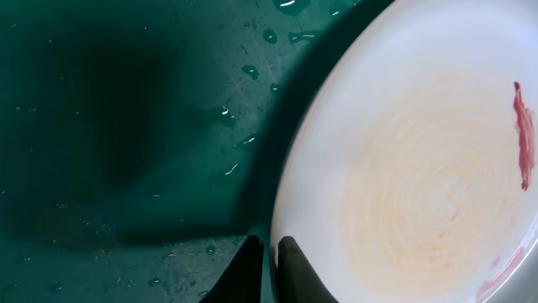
Figure out whether the plate located at (x=406, y=206) lies left or right of the hand.
Options: right | left
right
Compute the distance along the gripper's forward axis from the finger tips to the plate located at (x=406, y=206).
Options: 3.7 cm | 2.5 cm
2.5 cm
